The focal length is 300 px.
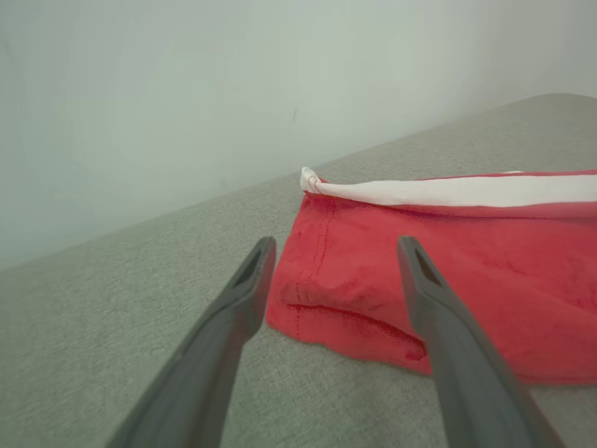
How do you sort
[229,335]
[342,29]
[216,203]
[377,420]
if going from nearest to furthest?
1. [229,335]
2. [377,420]
3. [216,203]
4. [342,29]

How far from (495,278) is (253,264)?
124 millimetres

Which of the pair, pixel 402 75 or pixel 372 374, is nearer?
pixel 372 374

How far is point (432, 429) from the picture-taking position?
119 millimetres

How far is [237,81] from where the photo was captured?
39.9 centimetres

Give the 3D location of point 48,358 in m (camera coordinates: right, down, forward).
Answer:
(-0.137, 0.074, 0.170)

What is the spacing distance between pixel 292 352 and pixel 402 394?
0.189 ft

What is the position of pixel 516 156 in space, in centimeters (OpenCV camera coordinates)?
(22.9, -7.2, 29.4)

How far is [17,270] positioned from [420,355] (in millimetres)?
297

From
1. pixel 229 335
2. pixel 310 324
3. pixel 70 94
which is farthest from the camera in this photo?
pixel 70 94

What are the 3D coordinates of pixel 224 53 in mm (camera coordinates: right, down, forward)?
(-88, -205, 379)

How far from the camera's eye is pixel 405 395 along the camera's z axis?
0.131 meters

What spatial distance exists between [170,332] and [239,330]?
113mm

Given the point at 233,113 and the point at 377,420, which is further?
the point at 233,113

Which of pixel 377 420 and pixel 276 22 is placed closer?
pixel 377 420

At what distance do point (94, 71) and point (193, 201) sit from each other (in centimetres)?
18.3

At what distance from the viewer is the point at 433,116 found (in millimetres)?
546

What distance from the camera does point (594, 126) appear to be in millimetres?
345

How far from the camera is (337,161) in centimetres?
34.7

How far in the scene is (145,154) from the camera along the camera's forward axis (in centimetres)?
40.1

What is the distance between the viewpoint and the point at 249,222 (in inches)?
9.97

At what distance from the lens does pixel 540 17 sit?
52.3 cm

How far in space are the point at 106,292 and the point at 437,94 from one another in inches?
22.25
